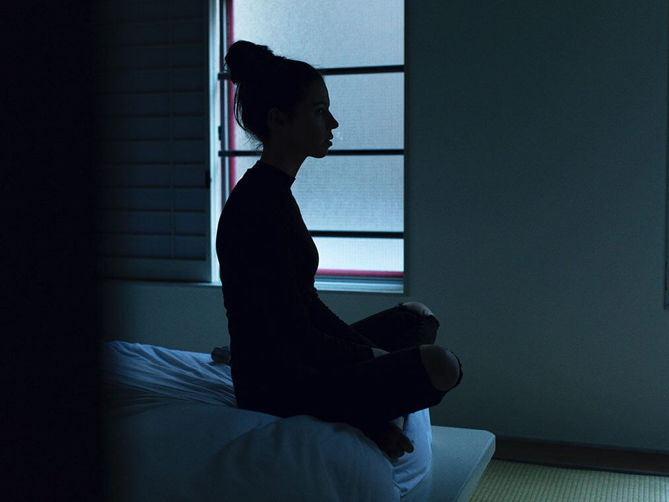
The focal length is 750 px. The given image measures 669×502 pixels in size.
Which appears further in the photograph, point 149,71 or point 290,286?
point 149,71

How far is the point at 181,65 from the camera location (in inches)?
131

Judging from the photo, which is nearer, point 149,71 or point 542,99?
point 542,99

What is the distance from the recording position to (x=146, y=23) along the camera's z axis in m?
3.38

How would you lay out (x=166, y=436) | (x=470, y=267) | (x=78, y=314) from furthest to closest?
1. (x=470, y=267)
2. (x=166, y=436)
3. (x=78, y=314)

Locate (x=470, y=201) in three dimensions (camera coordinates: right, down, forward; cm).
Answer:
(53, -20, 292)

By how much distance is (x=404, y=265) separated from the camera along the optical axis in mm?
3023

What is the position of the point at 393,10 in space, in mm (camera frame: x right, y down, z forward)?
(244, -984, 3058)

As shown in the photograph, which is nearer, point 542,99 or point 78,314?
point 78,314

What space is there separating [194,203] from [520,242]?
1.43 meters

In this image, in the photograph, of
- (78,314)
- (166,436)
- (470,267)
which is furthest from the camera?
(470,267)

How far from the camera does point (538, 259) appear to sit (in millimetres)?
2847

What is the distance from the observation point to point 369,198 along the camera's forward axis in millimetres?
3173

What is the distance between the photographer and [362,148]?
317cm

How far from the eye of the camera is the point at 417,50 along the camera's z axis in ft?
9.67

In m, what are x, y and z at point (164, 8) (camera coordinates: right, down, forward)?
(-0.76, -1.08, 3.33)

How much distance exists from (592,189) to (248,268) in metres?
1.64

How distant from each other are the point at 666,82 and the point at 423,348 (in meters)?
1.66

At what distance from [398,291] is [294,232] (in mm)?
1435

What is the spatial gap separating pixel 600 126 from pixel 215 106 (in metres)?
1.64

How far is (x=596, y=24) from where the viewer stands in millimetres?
2718

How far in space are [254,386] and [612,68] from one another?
1835 mm

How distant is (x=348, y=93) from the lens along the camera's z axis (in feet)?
10.4
